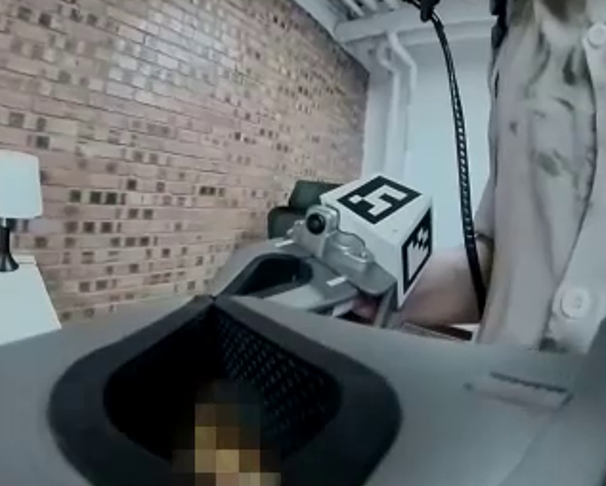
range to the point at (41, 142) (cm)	59.8
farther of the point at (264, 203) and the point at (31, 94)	point at (264, 203)
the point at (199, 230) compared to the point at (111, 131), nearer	point at (111, 131)
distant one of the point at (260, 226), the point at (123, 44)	point at (260, 226)
